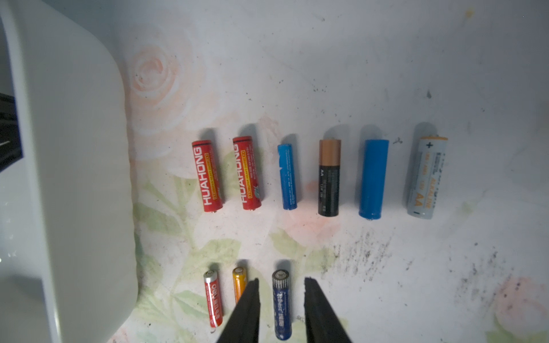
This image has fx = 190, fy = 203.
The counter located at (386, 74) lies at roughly 12.6 cm from the camera.
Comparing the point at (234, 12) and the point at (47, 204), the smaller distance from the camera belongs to the point at (47, 204).
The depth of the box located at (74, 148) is 10.6 cm.
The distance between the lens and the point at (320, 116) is 13.3 cm.
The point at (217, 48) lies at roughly 13.4 cm from the camera.
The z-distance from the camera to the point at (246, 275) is 15.7 cm.
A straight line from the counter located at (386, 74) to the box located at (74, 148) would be 19.0 cm long.
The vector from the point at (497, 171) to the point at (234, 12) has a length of 20.1 cm.
